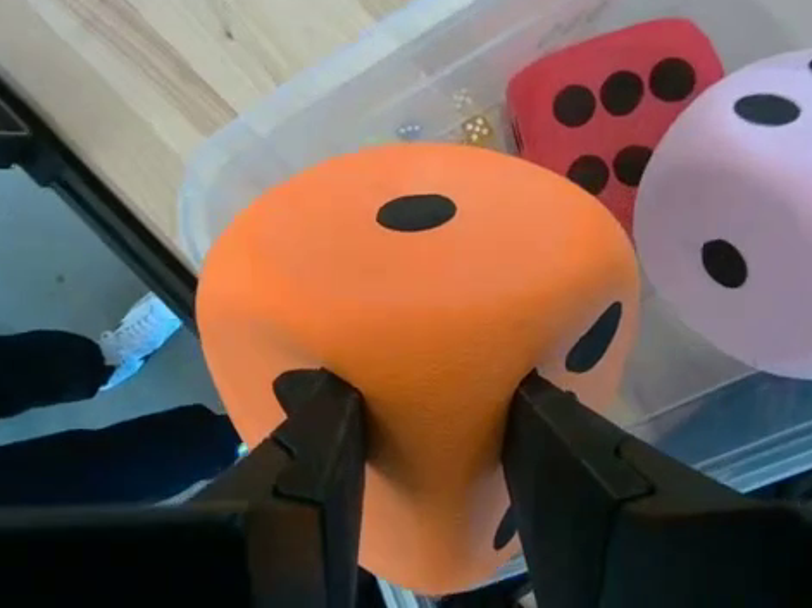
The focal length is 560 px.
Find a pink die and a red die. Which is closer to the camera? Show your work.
Pink die: at (787, 205), depth ≈ 16.0 cm
Red die: at (649, 62), depth ≈ 22.1 cm
Compare the depths: 16.0 < 22.1
Closer to the camera: pink die
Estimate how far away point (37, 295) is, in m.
1.332
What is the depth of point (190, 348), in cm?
123.6
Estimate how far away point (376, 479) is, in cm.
10.3
